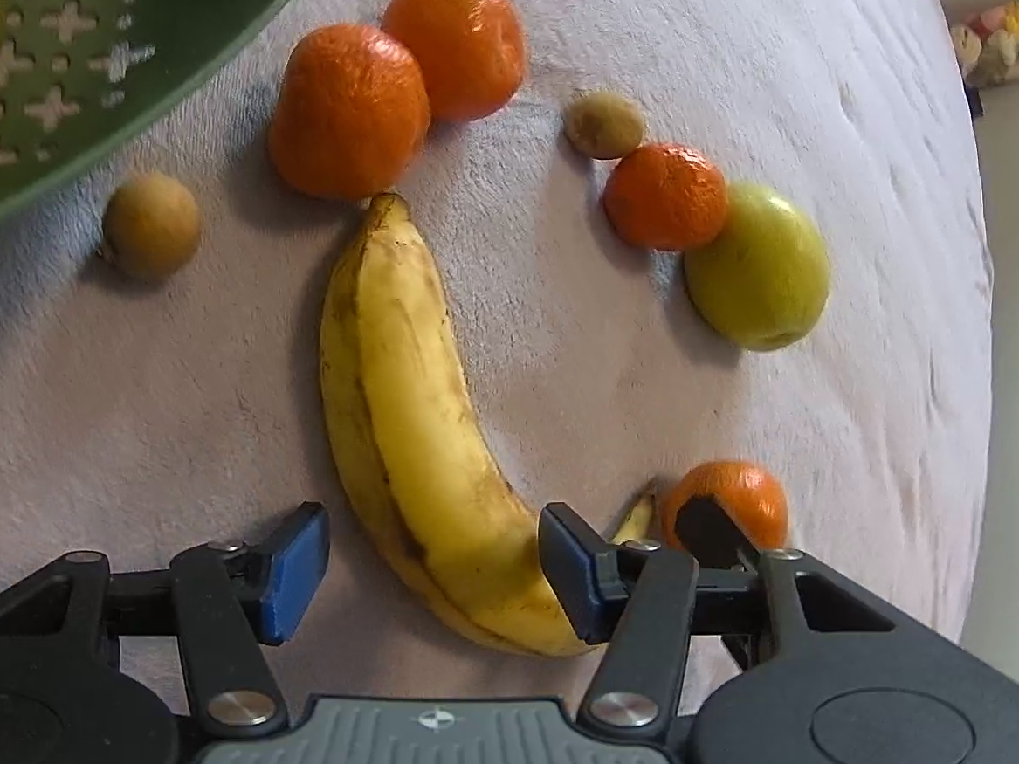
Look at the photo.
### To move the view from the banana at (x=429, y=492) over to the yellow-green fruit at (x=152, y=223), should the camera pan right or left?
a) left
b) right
a

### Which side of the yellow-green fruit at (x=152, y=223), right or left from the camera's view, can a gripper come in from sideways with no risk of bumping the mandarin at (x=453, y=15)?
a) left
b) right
a

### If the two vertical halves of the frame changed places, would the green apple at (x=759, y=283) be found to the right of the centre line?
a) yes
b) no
b

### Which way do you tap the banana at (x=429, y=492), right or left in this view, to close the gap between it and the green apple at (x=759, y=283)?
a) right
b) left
a

